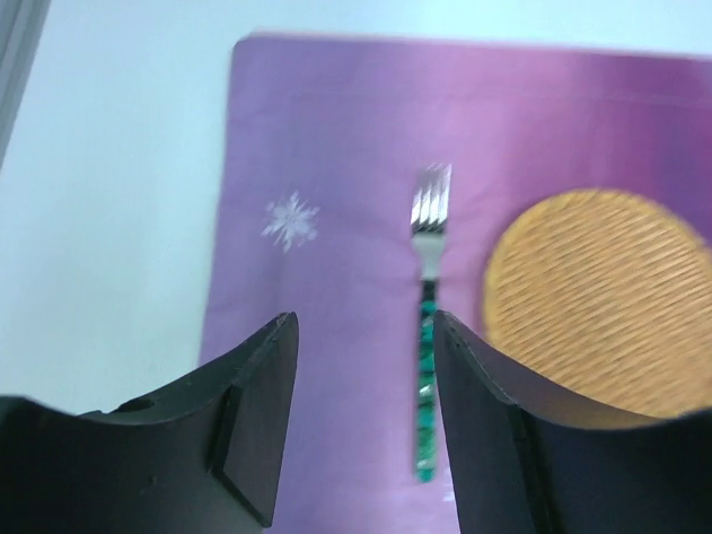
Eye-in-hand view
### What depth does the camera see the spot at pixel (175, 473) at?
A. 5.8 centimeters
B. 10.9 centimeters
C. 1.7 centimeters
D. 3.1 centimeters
A

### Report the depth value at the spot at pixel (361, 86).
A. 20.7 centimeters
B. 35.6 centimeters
B

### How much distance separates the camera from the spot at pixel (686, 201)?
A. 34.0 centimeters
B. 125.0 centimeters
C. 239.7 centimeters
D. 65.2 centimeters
A

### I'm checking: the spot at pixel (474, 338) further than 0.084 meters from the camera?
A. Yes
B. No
A

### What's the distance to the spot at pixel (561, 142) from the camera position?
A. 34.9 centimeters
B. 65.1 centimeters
A

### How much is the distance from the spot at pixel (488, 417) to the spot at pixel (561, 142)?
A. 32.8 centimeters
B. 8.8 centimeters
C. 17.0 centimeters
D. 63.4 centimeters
A

